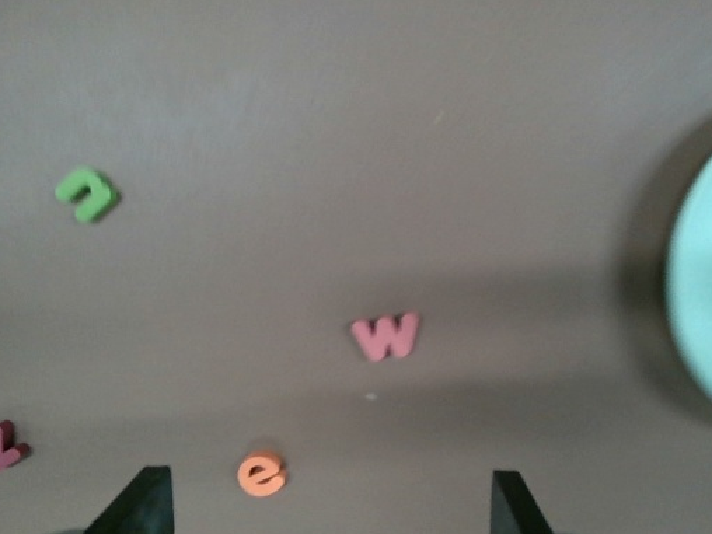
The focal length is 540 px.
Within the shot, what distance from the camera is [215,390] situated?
0.32 m

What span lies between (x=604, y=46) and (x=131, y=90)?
0.25 m

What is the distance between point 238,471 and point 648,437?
0.804ft

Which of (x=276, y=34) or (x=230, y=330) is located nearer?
(x=276, y=34)

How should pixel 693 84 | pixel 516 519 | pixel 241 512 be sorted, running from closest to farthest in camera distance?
1. pixel 516 519
2. pixel 693 84
3. pixel 241 512

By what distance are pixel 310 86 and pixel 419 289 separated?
12.5cm

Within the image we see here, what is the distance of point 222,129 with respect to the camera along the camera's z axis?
11.66 inches

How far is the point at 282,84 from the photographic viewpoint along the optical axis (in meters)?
0.29

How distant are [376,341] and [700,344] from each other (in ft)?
0.58

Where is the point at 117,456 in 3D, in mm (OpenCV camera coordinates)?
(-143, 113, 323)

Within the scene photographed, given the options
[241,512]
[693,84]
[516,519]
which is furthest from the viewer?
[241,512]

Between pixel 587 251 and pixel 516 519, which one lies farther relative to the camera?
pixel 587 251

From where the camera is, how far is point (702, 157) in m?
0.29

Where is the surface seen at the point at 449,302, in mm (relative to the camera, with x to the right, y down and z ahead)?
(53, 20, 305)

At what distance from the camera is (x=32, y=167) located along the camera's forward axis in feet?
0.99

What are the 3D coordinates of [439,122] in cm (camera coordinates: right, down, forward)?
(4.5, -7.7, 29.2)

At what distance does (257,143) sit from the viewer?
296mm

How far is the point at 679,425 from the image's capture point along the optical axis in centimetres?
31.0

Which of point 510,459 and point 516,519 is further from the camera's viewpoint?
point 510,459

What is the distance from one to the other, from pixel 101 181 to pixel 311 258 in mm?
118

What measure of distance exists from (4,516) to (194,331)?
0.17 meters

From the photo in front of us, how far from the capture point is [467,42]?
0.939ft

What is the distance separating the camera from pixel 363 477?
1.053ft
